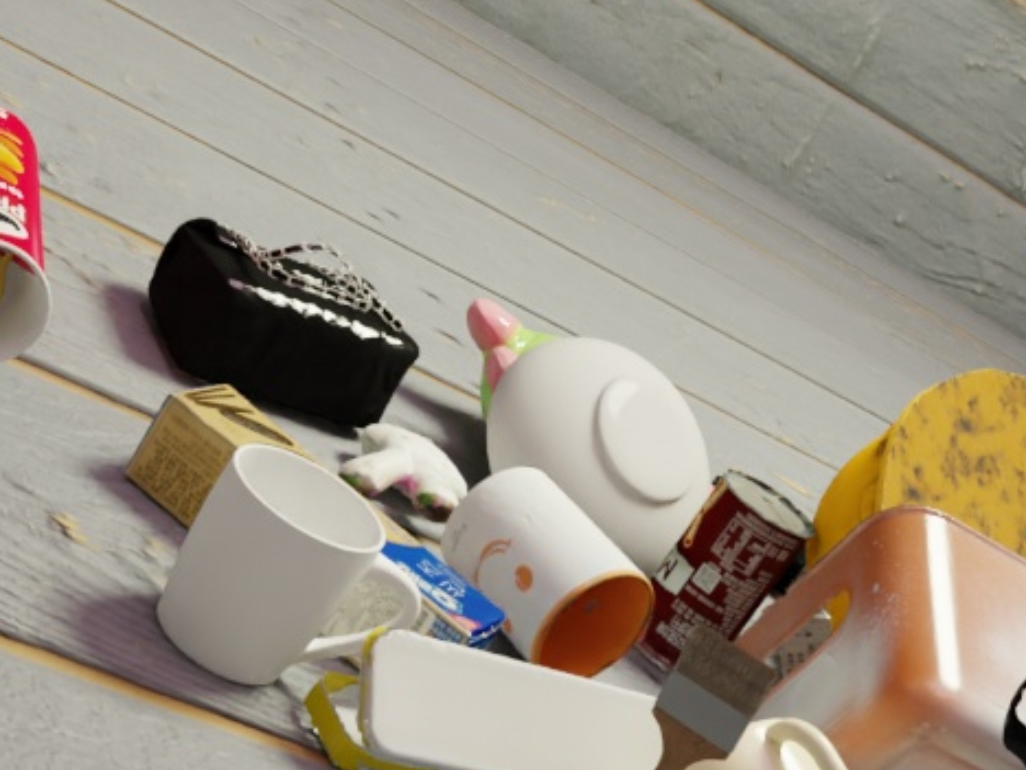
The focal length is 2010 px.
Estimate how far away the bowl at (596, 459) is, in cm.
131.8
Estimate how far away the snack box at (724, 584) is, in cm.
127.5
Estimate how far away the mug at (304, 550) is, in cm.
95.1
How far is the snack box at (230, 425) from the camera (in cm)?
104.6
